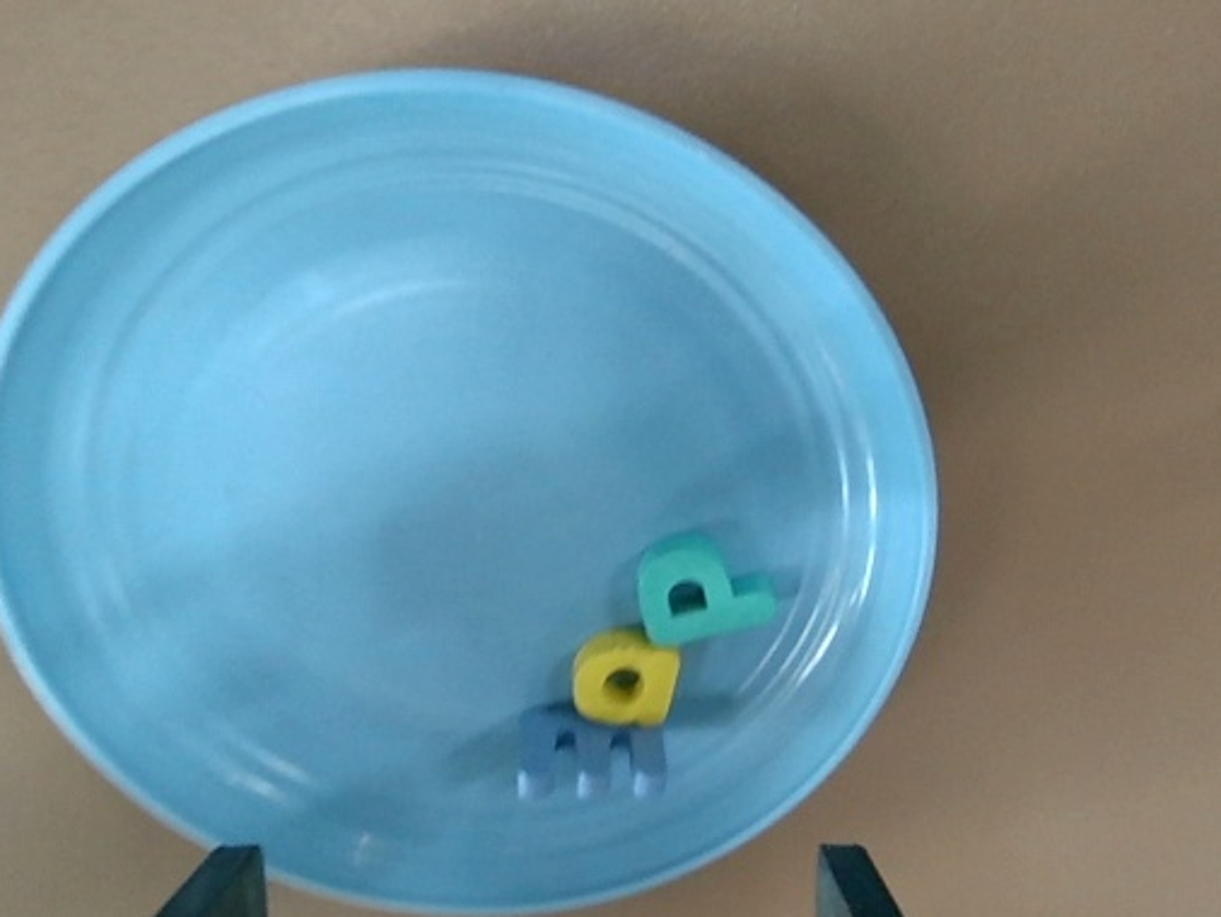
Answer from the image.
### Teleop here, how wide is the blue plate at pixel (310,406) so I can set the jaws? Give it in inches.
Roughly 7.6 inches

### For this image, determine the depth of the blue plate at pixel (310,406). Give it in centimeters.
Roughly 19.7 centimeters

